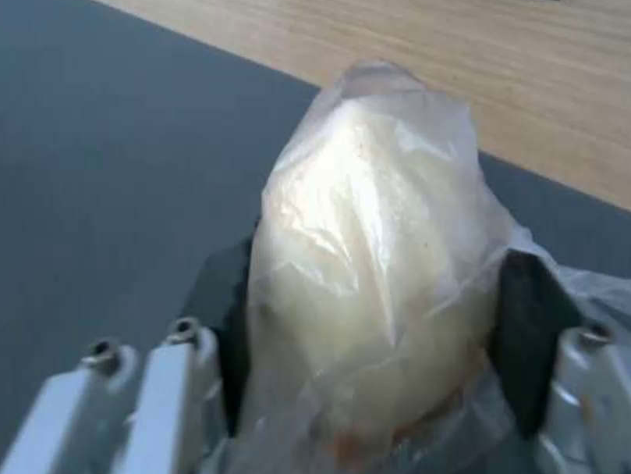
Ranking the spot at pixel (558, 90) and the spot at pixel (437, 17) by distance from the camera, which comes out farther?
From the camera's viewpoint, the farther of the spot at pixel (558, 90) and the spot at pixel (437, 17) is the spot at pixel (437, 17).
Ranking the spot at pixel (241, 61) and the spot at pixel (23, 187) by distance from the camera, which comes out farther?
From the camera's viewpoint, the farther of the spot at pixel (241, 61) and the spot at pixel (23, 187) is the spot at pixel (241, 61).
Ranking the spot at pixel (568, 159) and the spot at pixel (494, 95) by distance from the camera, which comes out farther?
From the camera's viewpoint, the farther of the spot at pixel (568, 159) and the spot at pixel (494, 95) is the spot at pixel (494, 95).
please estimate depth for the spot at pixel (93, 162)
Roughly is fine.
The spot at pixel (93, 162) sits 170 mm from the camera.
